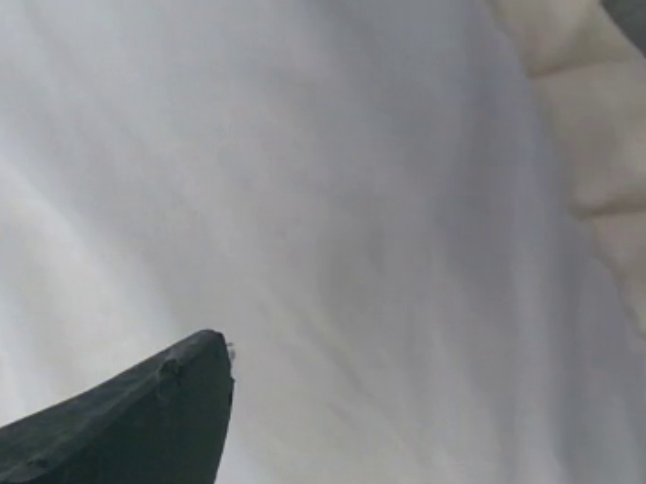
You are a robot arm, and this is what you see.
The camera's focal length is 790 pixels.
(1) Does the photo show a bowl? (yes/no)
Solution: No
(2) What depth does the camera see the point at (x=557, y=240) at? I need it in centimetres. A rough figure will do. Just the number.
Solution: 24
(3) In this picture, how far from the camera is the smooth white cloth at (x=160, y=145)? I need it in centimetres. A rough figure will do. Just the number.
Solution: 26
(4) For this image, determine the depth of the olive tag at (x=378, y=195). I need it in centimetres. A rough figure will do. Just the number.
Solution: Not in view
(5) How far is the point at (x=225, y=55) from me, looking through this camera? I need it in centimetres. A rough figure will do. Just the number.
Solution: 26
